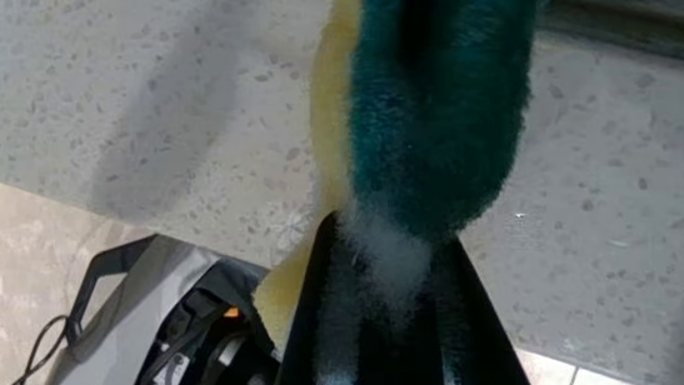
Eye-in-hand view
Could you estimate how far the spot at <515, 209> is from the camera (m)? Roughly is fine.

0.26

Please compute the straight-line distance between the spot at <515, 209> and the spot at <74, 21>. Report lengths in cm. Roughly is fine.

17

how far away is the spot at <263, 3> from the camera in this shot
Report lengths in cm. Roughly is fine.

28

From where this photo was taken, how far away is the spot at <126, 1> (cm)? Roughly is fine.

29

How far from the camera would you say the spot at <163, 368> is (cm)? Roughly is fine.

108

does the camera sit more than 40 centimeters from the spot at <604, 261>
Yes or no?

No

